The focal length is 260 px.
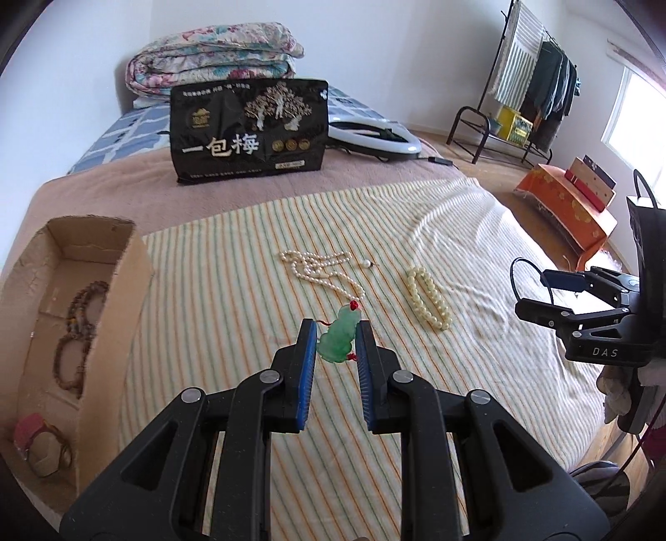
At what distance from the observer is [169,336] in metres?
0.180

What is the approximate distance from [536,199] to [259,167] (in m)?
1.710

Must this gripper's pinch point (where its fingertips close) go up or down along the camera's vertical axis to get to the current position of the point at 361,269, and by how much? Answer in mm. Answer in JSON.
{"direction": "up", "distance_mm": 28}

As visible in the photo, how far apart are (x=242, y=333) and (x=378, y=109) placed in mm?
1898

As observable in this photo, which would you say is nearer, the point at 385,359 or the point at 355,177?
the point at 385,359

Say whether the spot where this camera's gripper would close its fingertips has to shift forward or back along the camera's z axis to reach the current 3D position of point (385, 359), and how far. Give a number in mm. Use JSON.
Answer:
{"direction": "back", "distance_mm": 42}

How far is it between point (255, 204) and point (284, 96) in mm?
167

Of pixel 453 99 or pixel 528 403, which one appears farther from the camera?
pixel 453 99

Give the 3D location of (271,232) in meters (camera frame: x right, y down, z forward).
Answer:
(-0.071, -0.035, 0.284)

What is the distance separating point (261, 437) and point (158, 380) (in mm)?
163

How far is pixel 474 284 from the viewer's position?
11.16 inches

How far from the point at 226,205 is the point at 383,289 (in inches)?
8.66

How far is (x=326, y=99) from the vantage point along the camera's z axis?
33.6 centimetres

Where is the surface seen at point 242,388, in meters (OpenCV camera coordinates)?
(-0.029, 0.040, 0.072)

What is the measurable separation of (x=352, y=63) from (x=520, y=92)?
4.545ft

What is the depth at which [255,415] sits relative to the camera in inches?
2.38

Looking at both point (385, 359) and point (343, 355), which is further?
point (343, 355)

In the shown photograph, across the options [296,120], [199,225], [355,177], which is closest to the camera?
[199,225]

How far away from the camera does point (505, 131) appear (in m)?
1.567

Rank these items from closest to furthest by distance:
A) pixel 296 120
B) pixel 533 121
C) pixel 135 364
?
pixel 135 364 < pixel 296 120 < pixel 533 121

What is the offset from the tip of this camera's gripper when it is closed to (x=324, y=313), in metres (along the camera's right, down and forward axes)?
(-0.009, 0.010, 0.096)

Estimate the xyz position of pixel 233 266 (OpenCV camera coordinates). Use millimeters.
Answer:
(-100, 4, 242)

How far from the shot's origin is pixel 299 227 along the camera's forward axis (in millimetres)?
297

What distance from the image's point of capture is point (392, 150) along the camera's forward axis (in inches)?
17.69

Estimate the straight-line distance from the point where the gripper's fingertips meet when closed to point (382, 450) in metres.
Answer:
0.113

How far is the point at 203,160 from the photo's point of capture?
311mm

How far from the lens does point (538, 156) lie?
2240 millimetres
